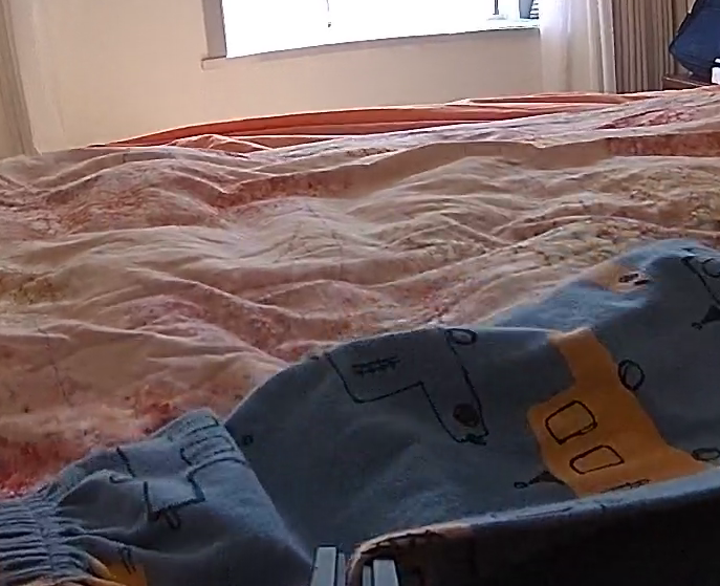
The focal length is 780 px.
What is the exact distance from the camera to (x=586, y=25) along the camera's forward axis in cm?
280.7

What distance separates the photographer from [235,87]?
8.964 feet

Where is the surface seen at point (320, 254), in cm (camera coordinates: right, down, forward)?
(-2.5, -2.4, 48.4)

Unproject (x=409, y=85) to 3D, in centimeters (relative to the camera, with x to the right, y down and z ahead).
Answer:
(18.7, -79.6, 290.6)

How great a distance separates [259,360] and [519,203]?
0.970 ft

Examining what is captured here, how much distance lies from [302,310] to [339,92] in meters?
2.542

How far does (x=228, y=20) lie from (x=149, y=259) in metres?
2.631

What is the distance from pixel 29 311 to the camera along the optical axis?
1.319ft

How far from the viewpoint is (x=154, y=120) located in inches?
105.71

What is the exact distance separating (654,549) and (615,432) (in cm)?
4.3

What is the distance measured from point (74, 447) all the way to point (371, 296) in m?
0.194

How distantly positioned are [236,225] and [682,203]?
1.071ft

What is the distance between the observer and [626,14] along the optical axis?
2.798 meters

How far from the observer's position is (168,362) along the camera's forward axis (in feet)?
1.139

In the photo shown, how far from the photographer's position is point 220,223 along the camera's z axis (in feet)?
1.864

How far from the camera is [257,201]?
62.0 cm

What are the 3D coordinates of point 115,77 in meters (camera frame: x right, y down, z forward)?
(-0.855, -0.778, 2.596)

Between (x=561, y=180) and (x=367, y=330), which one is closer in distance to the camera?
(x=367, y=330)

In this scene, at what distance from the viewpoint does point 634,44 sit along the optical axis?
2846mm
